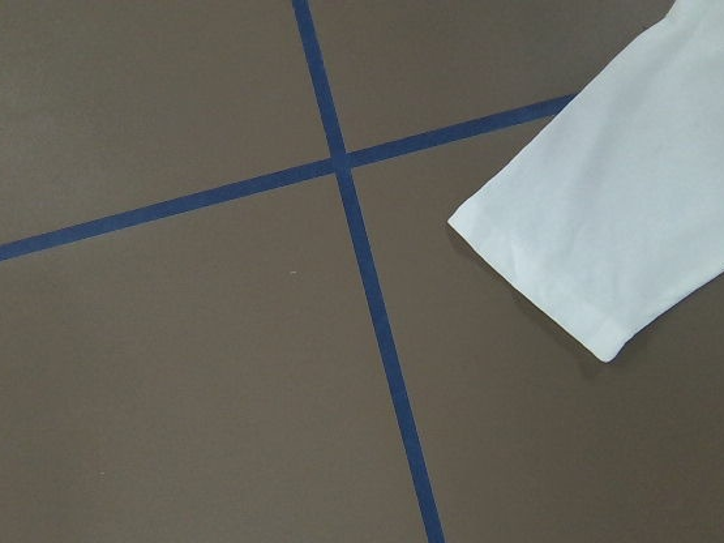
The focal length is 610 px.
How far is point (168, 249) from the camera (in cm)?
38.4
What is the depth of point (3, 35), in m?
0.392
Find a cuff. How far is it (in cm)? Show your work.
Pixel: (543, 277)
Edge pixels: (456, 213), (621, 348)
Size in pixels = √((621 − 456)² + (348 − 213)²) = 213 px
Real size ≈ 12.8 cm
Depth = focal length × real size ÷ size in pixels = 610 × 12.8 ÷ 213 = 36.7 cm
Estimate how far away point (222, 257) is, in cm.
38.3
